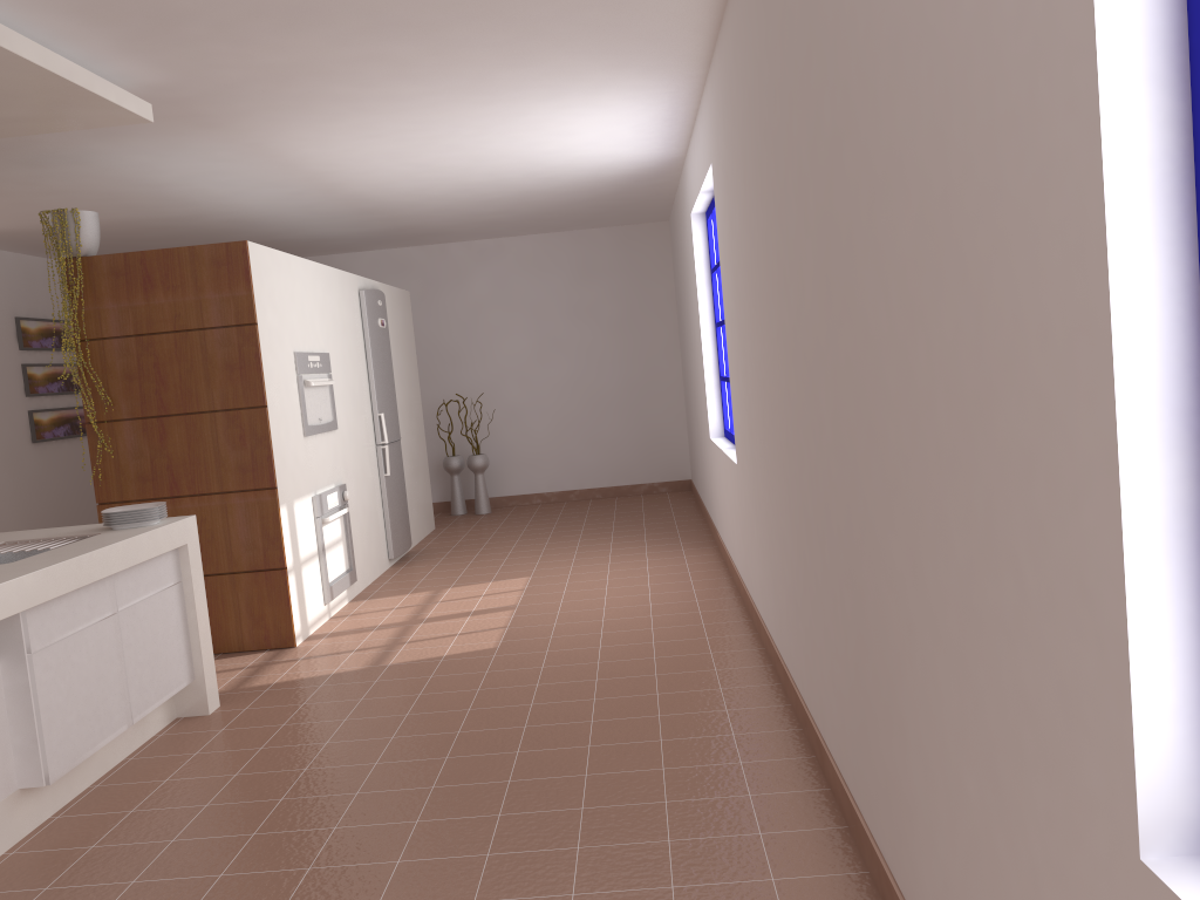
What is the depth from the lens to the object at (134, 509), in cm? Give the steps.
Edge pixels: (101, 513), (166, 507)
Physical span parallel to the image plane ≈ 25.3 cm
Span in pixels = sqrt((166 - 101)^2 + (513 - 507)^2) = 65 px
Focal length ≈ 1040 px
Depth = focal length * physical span / span in pixels = 1040 * 25.3 / 65 = 404.8 cm
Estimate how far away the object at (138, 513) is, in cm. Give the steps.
Edge pixels: (102, 516), (167, 510)
Physical span parallel to the image plane ≈ 25.2 cm
Span in pixels = sqrt((167 - 102)^2 + (516 - 510)^2) = 65 px
Depth = focal length * physical span / span in pixels = 1040 * 25.2 / 65 = 403.2 cm
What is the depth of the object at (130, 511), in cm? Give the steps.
Edge pixels: (102, 516), (167, 510)
Physical span parallel to the image plane ≈ 25.3 cm
Span in pixels = sqrt((167 - 102)^2 + (516 - 510)^2) = 65 px
Depth = focal length * physical span / span in pixels = 1040 * 25.3 / 65 = 404.8 cm
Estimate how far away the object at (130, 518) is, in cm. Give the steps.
Edge pixels: (102, 520), (167, 510)
Physical span parallel to the image plane ≈ 25.5 cm
Span in pixels = sqrt((167 - 102)^2 + (520 - 510)^2) = 66 px
Depth = focal length * physical span / span in pixels = 1040 * 25.5 / 66 = 401.8 cm
